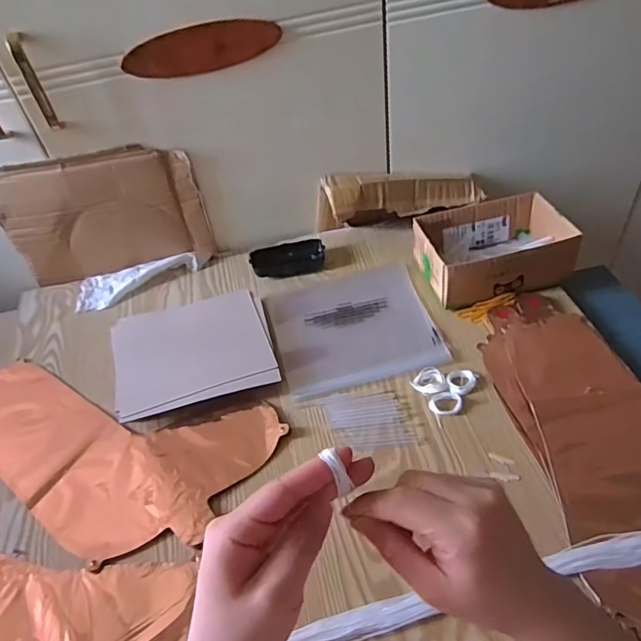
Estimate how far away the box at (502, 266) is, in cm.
69.1
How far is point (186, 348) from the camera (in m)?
0.650
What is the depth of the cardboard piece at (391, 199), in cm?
78.6
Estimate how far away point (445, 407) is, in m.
0.572
